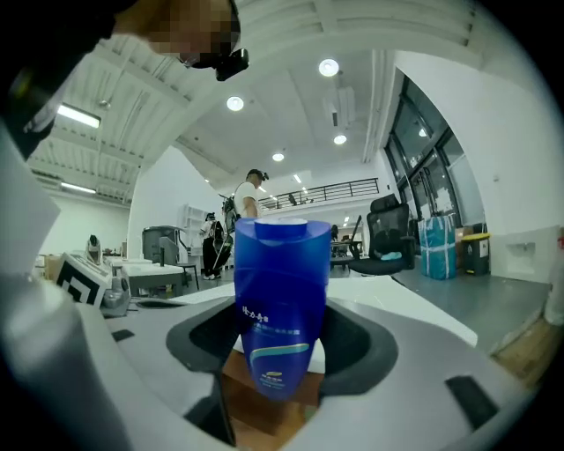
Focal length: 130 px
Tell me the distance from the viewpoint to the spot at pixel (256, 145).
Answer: 216 inches.
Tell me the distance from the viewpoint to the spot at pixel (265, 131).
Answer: 188 inches.
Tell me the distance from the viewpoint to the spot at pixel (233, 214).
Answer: 54 inches.
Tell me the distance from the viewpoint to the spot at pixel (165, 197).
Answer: 98 inches.
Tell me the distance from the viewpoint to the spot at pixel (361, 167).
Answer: 213 inches.
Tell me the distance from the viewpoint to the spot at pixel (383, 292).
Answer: 12 inches.
